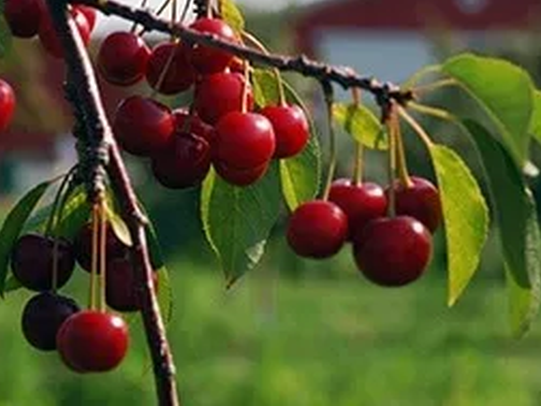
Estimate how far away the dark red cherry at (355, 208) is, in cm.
92.5
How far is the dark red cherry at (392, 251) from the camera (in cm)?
88.8
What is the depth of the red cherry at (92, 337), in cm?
80.2
